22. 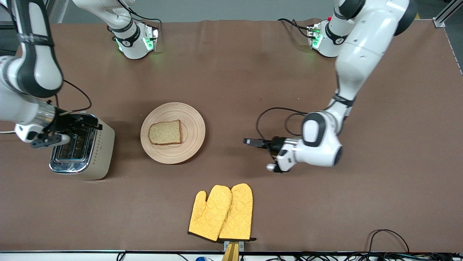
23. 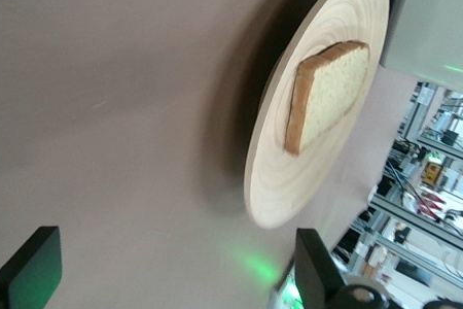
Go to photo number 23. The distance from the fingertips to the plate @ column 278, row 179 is 29.9 cm.
